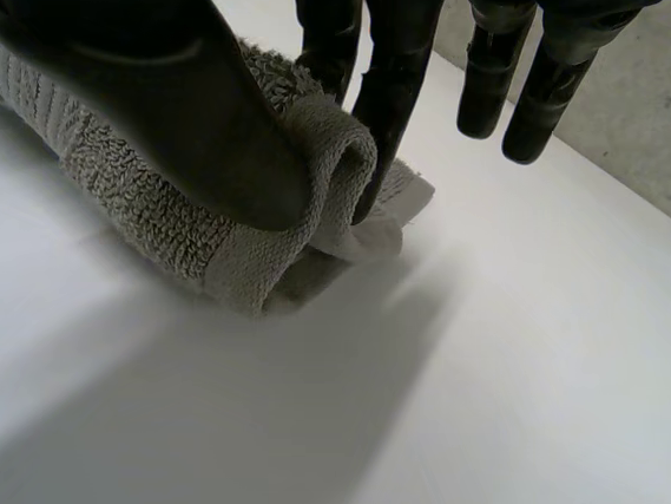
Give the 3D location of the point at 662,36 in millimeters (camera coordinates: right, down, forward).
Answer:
(381, -252, 537)

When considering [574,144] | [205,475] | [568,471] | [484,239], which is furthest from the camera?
[574,144]

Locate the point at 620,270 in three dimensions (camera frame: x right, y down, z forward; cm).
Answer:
(27.9, 1.8, 44.8)

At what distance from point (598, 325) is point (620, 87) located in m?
0.361

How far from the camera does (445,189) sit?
0.418 meters

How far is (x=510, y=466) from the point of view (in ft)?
0.837

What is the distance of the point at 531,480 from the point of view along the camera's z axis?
0.842ft

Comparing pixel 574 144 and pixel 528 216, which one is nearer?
pixel 528 216

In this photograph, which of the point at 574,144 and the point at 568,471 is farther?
the point at 574,144

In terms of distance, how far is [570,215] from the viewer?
19.09 inches

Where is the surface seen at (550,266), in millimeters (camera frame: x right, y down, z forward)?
(190, 12, 408)

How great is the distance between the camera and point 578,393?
0.310 m

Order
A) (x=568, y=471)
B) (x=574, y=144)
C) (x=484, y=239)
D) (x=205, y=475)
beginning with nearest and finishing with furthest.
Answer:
(x=205, y=475)
(x=568, y=471)
(x=484, y=239)
(x=574, y=144)

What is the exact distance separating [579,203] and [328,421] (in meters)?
0.415

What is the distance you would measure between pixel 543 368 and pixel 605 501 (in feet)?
0.274

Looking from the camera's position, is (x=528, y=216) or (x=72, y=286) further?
(x=528, y=216)

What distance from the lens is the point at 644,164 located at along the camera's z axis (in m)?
0.589

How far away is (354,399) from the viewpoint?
24.4 centimetres

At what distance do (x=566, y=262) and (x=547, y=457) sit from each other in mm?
209

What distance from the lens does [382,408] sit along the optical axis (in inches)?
9.72

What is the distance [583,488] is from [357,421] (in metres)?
0.147

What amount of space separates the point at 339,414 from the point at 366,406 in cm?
1.7

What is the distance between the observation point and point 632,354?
0.363 metres
